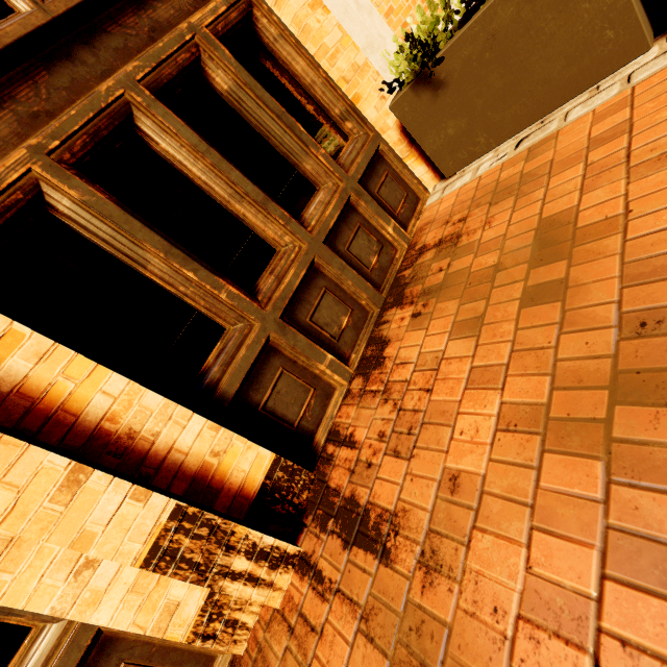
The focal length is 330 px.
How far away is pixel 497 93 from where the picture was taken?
2.42 metres

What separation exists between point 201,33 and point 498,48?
79.4 inches

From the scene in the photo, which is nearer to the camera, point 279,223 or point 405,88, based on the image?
point 279,223

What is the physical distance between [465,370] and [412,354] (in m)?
0.45

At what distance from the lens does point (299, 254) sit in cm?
252

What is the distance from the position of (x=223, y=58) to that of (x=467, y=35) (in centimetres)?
168

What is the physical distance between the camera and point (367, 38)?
2.90m

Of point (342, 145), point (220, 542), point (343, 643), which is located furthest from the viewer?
point (342, 145)

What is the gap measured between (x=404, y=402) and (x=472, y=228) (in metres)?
1.40

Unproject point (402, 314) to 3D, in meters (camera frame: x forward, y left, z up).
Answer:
(2.48, -0.51, 0.14)

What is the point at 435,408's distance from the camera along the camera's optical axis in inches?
68.0

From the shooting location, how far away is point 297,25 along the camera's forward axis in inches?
106

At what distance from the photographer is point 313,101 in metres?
2.97

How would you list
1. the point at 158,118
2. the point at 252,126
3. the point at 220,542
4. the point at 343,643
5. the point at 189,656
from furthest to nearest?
the point at 252,126, the point at 158,118, the point at 189,656, the point at 220,542, the point at 343,643

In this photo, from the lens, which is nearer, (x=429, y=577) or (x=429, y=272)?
(x=429, y=577)

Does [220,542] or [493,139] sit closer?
[220,542]

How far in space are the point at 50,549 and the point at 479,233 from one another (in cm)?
289

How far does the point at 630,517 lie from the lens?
3.12 ft

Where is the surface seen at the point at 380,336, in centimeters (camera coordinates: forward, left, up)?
(255, -36, -2)

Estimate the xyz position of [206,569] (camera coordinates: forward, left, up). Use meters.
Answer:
(1.60, 0.61, -1.13)

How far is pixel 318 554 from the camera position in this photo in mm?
1768

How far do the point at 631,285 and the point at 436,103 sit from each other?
2.12m

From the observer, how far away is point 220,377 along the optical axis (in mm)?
2082
